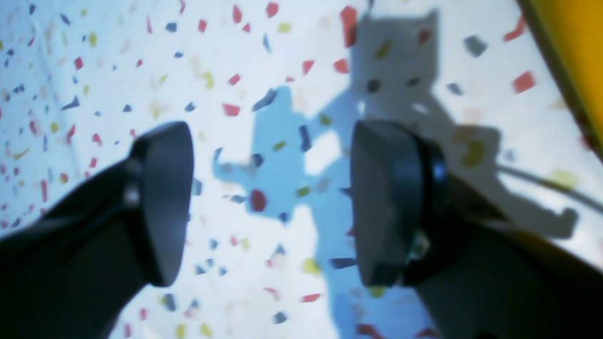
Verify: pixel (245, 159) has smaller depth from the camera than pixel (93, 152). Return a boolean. true
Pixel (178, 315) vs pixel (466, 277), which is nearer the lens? pixel (466, 277)
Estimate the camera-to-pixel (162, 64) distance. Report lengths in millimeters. 268
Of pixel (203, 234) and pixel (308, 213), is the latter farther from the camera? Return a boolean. false
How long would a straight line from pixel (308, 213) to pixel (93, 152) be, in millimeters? 202
